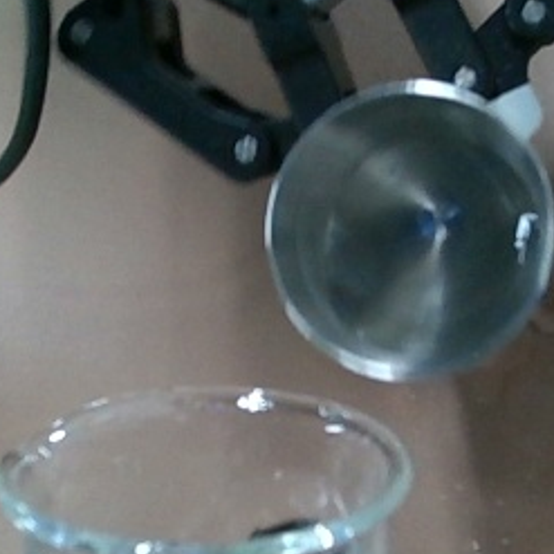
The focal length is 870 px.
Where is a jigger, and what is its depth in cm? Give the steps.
Location: (409, 229)
Endpoints: (306, 338), (512, 131)
Apparent size = sqrt((512 - 306)^2 + (338 - 131)^2) = 292 px
Actual size ≈ 5.5 cm
Depth = focal length * actual size / apparent size = 870 * 5.5 / 292 = 16.4 cm
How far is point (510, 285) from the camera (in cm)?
16.6
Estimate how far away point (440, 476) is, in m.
0.249
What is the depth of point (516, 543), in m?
0.232
